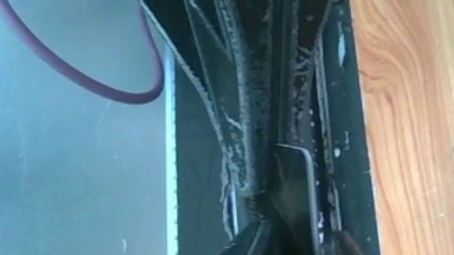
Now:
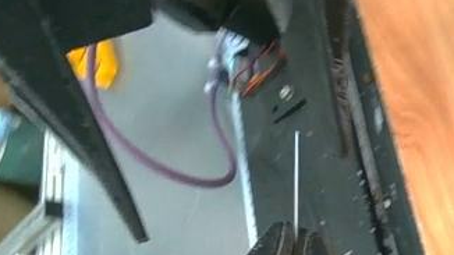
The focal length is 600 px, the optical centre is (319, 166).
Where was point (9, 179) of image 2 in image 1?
out of view
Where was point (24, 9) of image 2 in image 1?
out of view
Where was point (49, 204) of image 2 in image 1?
out of view
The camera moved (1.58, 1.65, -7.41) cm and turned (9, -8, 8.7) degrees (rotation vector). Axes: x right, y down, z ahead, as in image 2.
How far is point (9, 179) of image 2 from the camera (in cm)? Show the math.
Match in image 1: out of view, so can't triangulate
Depth by eye ≈ 305.1 cm
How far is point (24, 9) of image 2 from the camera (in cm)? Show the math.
Match in image 1: out of view, so can't triangulate
Depth by eye ≈ 15.8 cm
